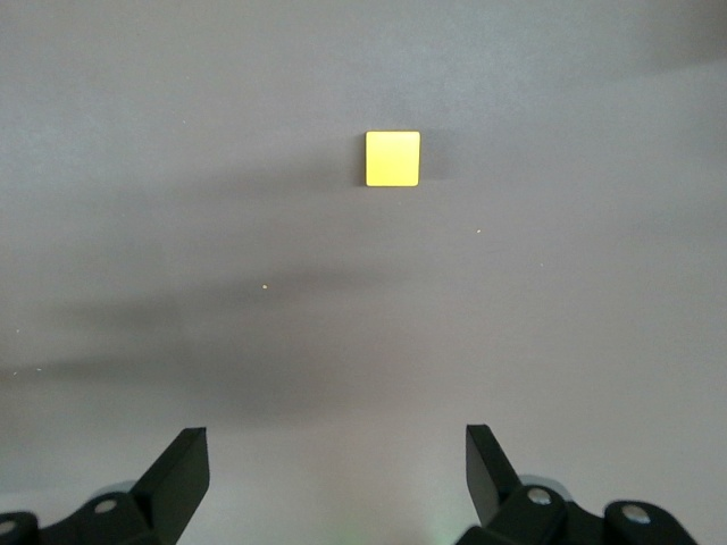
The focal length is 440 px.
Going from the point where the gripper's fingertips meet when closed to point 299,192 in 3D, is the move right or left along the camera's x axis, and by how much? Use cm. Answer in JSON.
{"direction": "left", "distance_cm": 6.0}

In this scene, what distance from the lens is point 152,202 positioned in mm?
475

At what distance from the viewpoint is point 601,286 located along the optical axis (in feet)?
1.618

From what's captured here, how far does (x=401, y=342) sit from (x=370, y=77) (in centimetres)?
29.1

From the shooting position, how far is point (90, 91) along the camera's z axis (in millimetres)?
439

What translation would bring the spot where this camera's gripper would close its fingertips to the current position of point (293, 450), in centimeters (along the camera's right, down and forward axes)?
(-8.5, 17.2, 41.4)

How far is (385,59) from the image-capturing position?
1.390 feet

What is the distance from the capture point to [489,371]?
53.2 centimetres

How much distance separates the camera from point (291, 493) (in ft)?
1.978

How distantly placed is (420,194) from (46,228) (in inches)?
16.46

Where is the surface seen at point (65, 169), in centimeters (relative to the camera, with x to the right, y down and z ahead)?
(-32.2, -11.2, 46.5)

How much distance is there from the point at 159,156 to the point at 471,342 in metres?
0.403

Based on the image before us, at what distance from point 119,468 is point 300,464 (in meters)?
0.250

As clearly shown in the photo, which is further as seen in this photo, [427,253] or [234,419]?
[234,419]

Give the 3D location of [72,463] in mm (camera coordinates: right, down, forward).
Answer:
(-403, 260, 596)

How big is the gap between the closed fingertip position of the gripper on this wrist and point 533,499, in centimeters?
7.9

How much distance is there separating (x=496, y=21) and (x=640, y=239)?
273 millimetres

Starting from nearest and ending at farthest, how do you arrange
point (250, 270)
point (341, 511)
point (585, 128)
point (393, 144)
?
point (393, 144) < point (585, 128) < point (250, 270) < point (341, 511)

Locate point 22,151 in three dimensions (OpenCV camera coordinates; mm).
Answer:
(-364, -130, 460)

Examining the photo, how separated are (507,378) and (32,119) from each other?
0.597m

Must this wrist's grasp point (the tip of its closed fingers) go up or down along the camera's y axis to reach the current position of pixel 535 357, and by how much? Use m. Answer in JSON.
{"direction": "down", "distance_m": 0.039}

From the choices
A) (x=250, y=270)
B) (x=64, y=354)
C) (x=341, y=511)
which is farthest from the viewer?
(x=341, y=511)

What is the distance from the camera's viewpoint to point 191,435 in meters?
0.152

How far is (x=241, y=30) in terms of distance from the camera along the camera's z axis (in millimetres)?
418

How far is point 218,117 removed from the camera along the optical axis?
0.445m

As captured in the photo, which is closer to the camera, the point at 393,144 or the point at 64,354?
the point at 393,144
